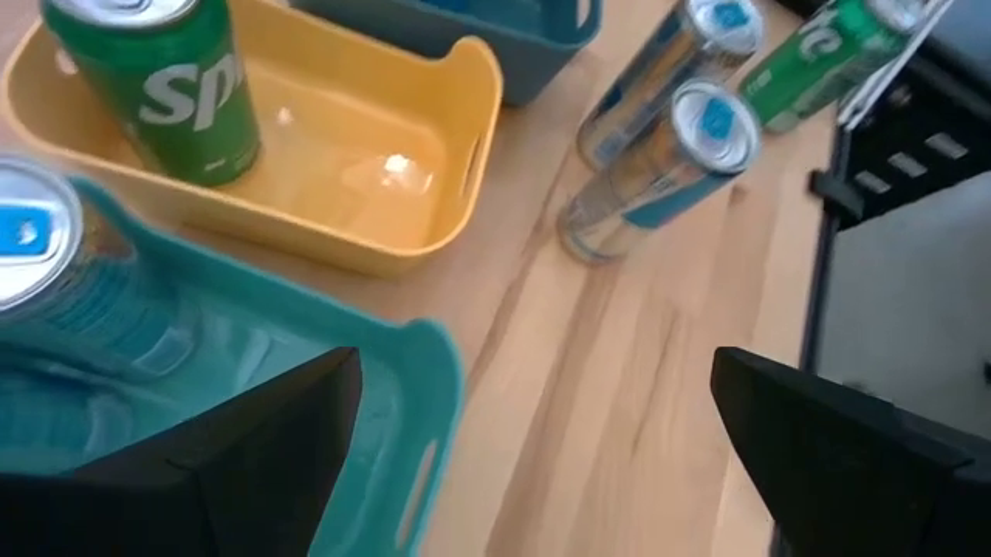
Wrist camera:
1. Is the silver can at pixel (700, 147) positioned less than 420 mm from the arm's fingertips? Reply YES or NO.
YES
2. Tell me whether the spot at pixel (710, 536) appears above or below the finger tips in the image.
below
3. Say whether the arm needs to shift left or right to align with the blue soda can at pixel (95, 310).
left
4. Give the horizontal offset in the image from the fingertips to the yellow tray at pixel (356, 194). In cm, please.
10 cm to the left
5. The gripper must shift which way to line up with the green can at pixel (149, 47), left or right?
left
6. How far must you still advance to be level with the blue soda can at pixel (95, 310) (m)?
0.06 m
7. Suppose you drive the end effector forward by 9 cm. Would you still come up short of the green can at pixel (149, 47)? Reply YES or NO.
YES
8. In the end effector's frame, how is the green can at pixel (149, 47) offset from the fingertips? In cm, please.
15 cm to the left, 8 cm up and 12 cm forward
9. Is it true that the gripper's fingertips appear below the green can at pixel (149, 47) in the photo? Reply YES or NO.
YES
